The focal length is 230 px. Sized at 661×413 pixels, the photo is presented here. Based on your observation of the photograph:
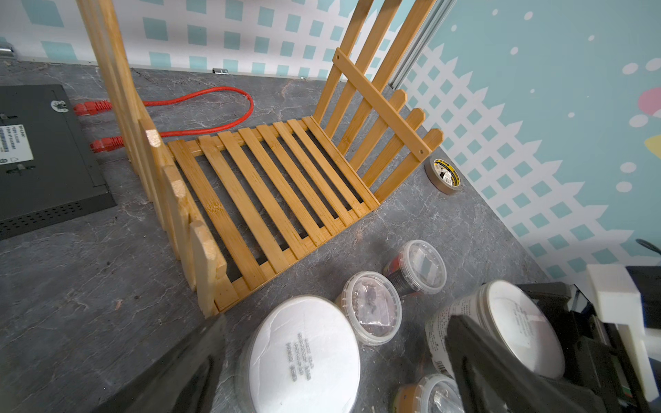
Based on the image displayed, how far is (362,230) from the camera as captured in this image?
0.380m

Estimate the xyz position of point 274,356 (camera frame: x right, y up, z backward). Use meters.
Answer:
(-0.040, -0.099, -0.156)

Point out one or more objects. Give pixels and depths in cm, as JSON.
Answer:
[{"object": "wooden shelf", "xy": [268, 186], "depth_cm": 34.7}]

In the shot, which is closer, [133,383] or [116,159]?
[133,383]

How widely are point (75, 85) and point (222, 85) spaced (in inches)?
7.45

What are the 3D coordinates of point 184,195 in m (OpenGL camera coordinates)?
(-0.080, 0.002, -0.123)

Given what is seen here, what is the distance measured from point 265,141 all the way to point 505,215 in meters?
0.667

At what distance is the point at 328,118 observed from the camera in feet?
1.668

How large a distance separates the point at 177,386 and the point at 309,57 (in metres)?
0.630

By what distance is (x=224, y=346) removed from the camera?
0.105 m

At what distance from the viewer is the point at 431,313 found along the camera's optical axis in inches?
13.82

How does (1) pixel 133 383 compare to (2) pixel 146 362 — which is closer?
(1) pixel 133 383

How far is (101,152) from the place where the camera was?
27.3cm

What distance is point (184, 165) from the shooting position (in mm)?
288

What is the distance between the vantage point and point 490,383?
6.6 centimetres

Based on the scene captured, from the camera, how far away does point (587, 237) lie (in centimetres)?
53.3

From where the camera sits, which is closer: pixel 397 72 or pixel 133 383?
pixel 133 383

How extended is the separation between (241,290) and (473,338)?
0.735 ft
